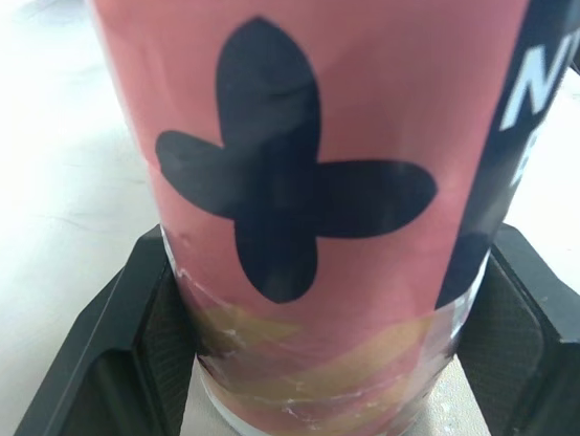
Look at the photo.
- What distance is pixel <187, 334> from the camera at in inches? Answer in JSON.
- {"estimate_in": 2.9}
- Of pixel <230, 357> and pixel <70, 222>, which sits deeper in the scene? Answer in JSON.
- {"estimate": "pixel <70, 222>"}
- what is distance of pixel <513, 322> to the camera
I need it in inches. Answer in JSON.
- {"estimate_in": 2.5}
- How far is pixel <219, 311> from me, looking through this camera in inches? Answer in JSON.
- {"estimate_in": 2.4}
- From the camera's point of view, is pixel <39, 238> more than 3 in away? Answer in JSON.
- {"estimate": true}
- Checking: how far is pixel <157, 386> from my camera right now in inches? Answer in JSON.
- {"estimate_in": 2.4}
